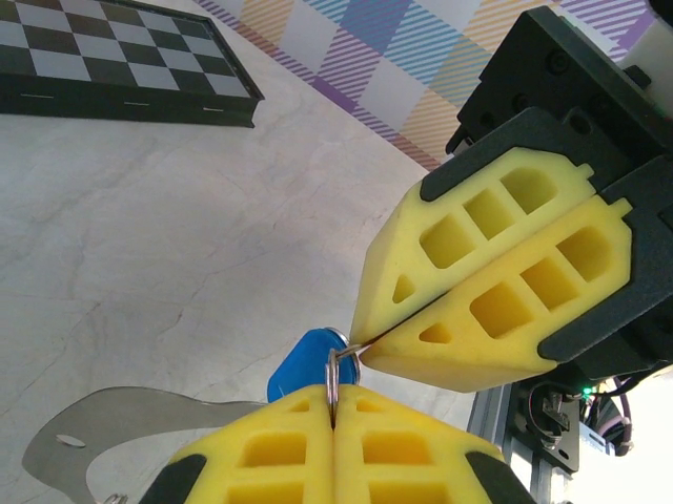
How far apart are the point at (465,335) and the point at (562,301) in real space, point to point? ~2.4 centimetres
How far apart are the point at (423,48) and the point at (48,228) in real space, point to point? ~55.9 centimetres
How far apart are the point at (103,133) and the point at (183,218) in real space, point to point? ~12.1 centimetres
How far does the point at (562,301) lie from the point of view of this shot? ~9.0 centimetres
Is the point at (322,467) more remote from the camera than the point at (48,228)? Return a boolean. false
